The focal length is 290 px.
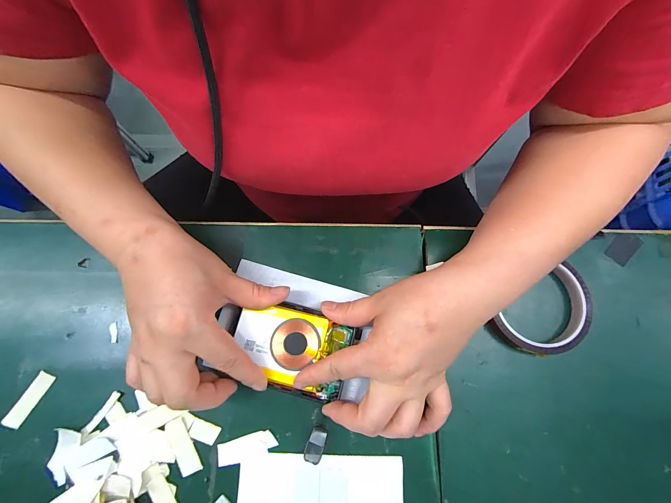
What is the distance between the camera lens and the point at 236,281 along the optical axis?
0.24 meters

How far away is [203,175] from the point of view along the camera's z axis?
0.51m

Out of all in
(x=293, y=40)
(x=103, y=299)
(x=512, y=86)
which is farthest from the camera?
(x=103, y=299)

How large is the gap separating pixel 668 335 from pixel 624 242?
0.09 m

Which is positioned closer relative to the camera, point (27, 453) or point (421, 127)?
point (421, 127)

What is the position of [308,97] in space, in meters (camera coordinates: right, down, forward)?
(-0.017, -0.097, 0.184)

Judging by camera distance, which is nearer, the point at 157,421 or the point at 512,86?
the point at 512,86

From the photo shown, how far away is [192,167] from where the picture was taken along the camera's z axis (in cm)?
50.2

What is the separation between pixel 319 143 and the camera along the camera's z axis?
209mm

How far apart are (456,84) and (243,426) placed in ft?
0.98

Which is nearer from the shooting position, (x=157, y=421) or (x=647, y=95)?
(x=647, y=95)

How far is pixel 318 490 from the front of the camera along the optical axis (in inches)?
8.89

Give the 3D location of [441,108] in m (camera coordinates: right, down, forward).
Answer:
(0.066, -0.089, 0.183)

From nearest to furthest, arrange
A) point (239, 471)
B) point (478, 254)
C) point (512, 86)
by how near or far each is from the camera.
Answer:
point (512, 86) < point (478, 254) < point (239, 471)

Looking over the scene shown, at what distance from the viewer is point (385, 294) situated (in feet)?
0.75

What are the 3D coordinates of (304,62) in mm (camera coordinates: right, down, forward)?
(-18, -109, 168)

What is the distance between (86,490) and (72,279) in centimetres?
17.7

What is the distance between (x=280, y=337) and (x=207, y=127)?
0.17 metres

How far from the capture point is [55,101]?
245 mm

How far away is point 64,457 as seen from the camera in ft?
0.78

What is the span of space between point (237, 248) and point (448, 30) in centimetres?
23.3

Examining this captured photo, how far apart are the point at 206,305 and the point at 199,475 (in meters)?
0.15

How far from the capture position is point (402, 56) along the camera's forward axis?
0.16 metres
